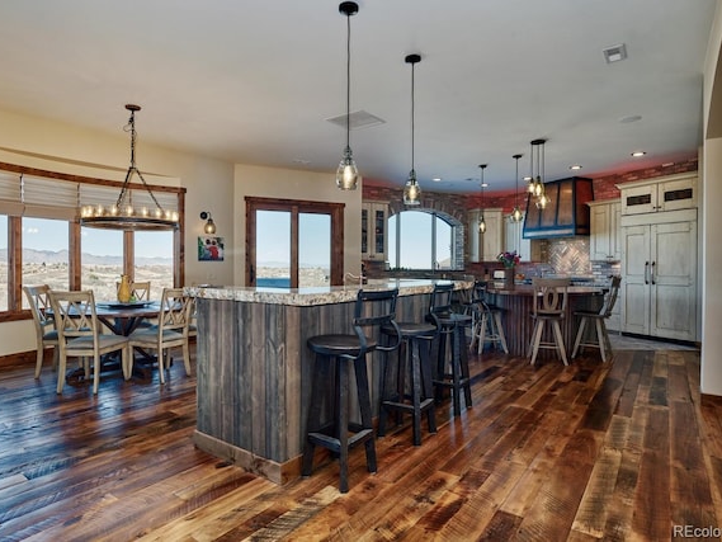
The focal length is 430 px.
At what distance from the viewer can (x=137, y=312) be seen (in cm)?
404

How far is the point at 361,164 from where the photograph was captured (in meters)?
6.82

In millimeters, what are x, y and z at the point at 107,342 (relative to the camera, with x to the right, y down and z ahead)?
(-2368, 662, 3990)

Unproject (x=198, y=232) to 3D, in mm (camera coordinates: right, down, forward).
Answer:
(-2428, -569, 6426)

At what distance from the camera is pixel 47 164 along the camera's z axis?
5.03 metres

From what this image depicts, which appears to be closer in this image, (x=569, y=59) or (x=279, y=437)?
(x=279, y=437)

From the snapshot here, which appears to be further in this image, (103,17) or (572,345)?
(572,345)

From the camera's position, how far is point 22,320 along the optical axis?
490cm

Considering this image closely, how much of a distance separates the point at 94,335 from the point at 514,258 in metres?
5.11

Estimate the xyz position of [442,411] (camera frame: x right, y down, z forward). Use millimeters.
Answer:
(640, 1114, 3459)

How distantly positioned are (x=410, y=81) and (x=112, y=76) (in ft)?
8.29

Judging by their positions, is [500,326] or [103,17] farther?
[500,326]

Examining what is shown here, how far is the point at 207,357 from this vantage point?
2701 mm

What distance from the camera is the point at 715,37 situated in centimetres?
281

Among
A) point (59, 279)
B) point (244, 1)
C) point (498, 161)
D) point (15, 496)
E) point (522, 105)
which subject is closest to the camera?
point (15, 496)

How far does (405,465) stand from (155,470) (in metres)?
1.42

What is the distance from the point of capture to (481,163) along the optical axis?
6.79m

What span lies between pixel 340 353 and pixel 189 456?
1.21 metres

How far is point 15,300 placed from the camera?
4.89 m

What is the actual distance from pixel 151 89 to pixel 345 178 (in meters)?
2.16

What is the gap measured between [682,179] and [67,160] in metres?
8.12

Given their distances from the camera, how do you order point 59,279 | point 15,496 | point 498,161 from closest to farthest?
point 15,496 < point 59,279 < point 498,161

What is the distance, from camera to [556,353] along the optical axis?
18.5 ft
